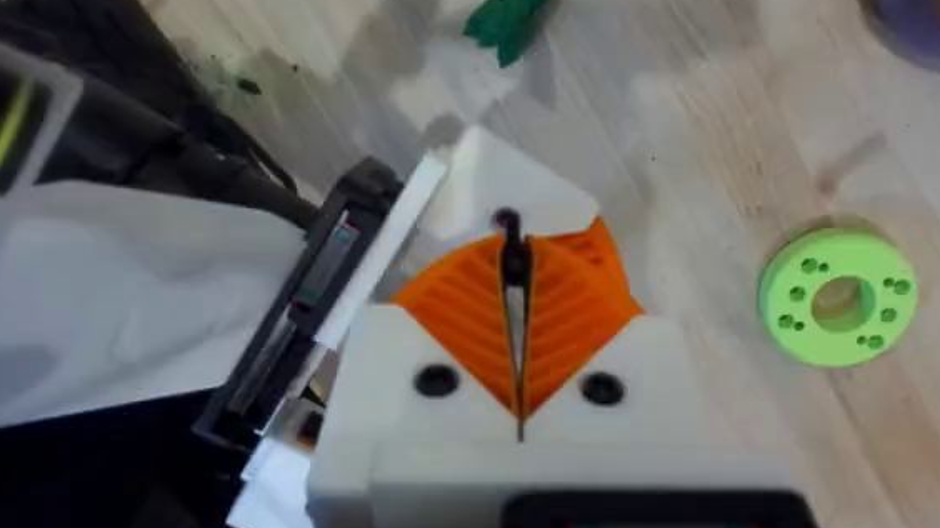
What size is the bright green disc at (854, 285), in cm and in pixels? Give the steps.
True span ~ 8.7 cm
Endpoints: (775, 339), (901, 254)
Span in pixels = sqrt((901 - 775)**2 + (339 - 254)**2) = 152 px
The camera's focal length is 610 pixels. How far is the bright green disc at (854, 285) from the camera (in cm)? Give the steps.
Distance from the camera = focal length * true span / span in pixels = 610 * 8.7 / 152 = 34.9 cm
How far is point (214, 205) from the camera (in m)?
0.174
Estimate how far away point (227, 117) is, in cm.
36.9
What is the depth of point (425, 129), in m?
0.370
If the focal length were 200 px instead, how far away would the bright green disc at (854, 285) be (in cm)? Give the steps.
Distance from the camera = focal length * true span / span in pixels = 200 * 8.7 / 152 = 11.4 cm
